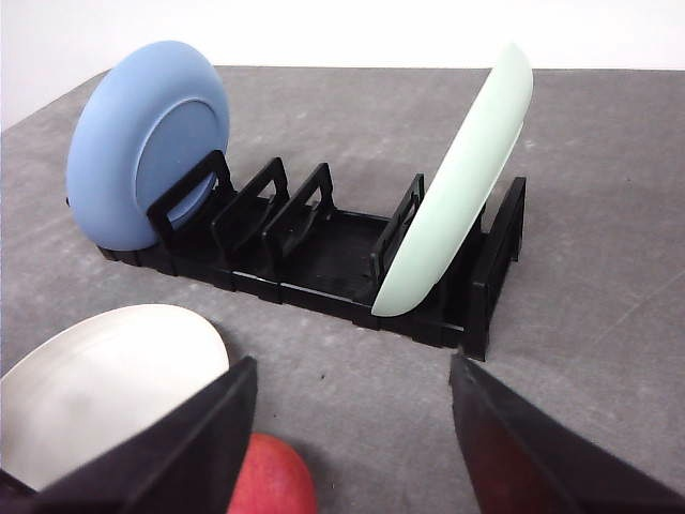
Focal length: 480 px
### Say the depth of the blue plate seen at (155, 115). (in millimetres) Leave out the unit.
397

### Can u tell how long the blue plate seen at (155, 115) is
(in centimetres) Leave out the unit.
18.5

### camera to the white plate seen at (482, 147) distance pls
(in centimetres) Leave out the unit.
24.3

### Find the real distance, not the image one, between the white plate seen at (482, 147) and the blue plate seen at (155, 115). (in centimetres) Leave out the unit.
27.9

